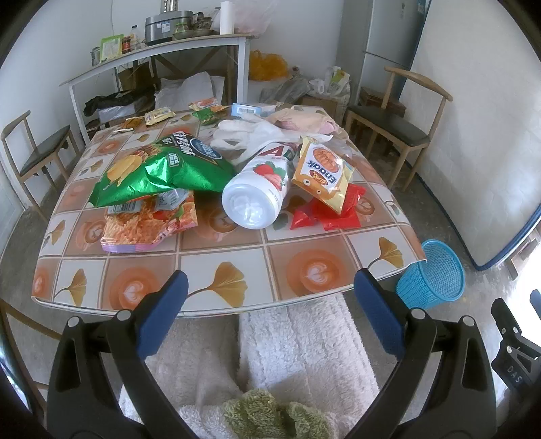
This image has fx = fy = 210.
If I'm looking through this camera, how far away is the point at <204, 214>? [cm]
26.5 centimeters.

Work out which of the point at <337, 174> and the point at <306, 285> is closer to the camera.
The point at <306, 285>.

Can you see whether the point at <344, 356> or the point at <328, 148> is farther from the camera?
The point at <328, 148>.

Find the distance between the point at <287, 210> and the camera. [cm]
28.0 centimeters.

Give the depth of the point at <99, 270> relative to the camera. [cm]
18.7 centimeters.

